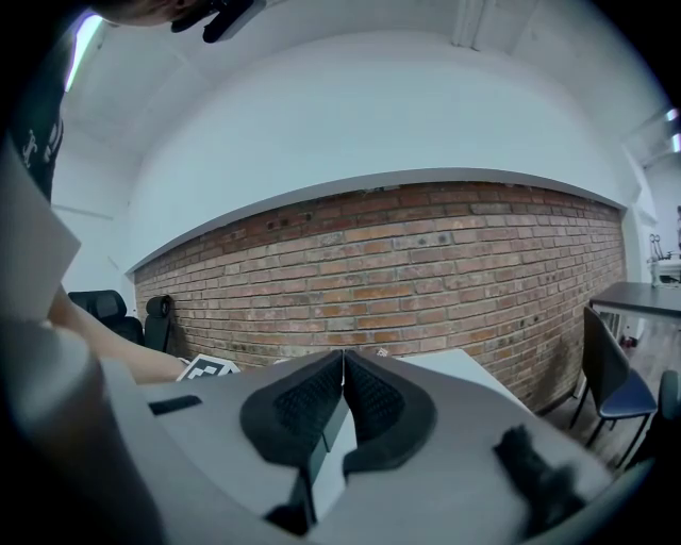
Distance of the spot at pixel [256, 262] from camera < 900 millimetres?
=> yep
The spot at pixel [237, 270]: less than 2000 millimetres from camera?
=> yep
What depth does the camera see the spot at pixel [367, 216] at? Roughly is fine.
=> 629 millimetres
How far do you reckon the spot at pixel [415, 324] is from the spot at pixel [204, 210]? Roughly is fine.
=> 1107 millimetres
